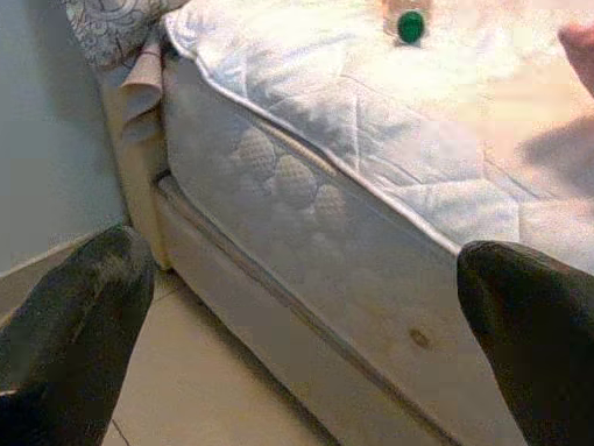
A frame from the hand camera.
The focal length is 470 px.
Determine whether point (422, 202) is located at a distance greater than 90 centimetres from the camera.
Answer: no
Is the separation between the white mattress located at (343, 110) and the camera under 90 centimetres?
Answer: yes
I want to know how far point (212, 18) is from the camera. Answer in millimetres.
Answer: approx. 637 millimetres
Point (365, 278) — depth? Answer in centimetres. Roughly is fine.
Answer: approx. 51 centimetres
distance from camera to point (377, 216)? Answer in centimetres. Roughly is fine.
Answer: approx. 46 centimetres
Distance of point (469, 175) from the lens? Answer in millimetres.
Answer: approx. 407 millimetres
